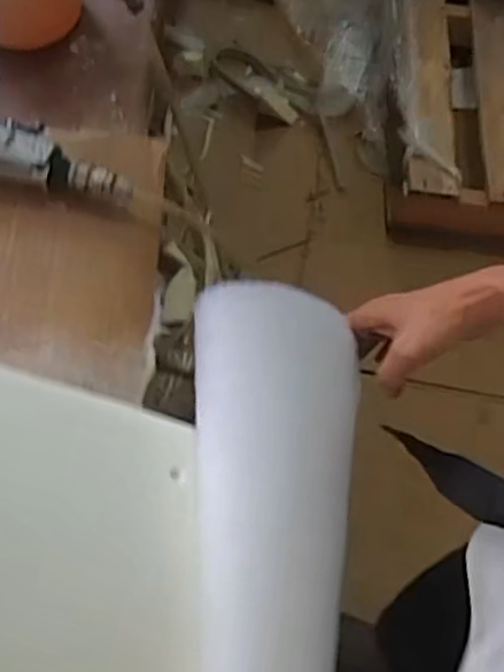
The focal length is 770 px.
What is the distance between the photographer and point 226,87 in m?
1.583

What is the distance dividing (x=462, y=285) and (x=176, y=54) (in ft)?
4.178

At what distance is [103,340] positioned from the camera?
57.4 cm

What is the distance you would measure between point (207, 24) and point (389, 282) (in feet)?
2.323

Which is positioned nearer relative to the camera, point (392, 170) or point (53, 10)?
point (53, 10)

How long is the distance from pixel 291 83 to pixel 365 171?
25.8 cm

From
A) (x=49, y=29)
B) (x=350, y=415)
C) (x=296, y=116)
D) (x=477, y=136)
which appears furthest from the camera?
(x=296, y=116)

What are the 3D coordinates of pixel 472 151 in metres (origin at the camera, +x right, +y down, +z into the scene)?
(0.406, -0.342, 1.433)

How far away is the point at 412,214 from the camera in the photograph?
4.712ft

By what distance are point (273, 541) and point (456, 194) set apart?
3.268ft

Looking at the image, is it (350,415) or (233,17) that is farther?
(233,17)

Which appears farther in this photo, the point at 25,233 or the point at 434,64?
the point at 434,64

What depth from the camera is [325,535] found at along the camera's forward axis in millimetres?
565

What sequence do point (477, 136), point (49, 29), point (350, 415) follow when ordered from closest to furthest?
point (350, 415) → point (49, 29) → point (477, 136)

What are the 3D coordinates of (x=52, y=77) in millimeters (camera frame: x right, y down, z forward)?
(-179, -231, 666)

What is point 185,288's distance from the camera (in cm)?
141.2

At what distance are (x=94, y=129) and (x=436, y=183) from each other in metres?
0.876

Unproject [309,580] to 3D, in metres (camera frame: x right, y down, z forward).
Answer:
(0.039, 0.168, 0.554)

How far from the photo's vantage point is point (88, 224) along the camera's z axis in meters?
0.603

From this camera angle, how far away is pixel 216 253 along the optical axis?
1.463 meters

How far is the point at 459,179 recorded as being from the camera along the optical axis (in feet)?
4.588

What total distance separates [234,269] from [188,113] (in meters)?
0.368

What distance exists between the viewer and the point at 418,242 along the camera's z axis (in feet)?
4.931
